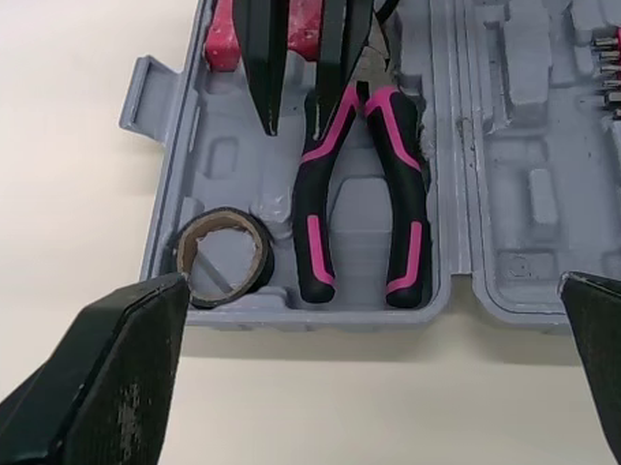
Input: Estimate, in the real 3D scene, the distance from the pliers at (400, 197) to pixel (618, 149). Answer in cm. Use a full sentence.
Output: The vector from the pliers at (400, 197) to pixel (618, 149) has a length of 8.6 cm.
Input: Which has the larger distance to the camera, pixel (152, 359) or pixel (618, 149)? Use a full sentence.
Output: Ranking pixel (152, 359) and pixel (618, 149) by depth, the farther comes out as pixel (618, 149).
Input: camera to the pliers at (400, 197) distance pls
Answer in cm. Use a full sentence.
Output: The pliers at (400, 197) appears at a camera distance of 20.8 cm.
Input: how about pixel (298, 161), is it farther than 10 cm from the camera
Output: Yes
